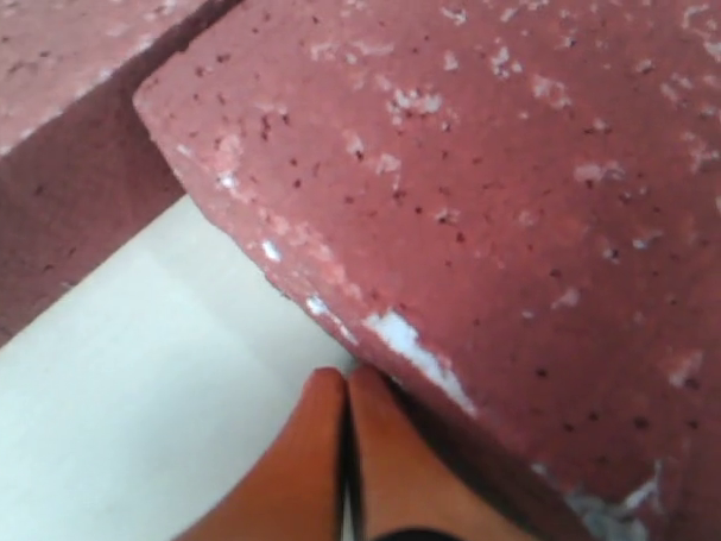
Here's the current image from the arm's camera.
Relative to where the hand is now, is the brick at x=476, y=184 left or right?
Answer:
right
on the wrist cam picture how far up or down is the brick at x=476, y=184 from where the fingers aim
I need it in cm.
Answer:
5.0 cm up
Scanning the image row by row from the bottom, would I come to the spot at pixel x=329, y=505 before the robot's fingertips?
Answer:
yes
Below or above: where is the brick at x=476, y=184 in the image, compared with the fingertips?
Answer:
above
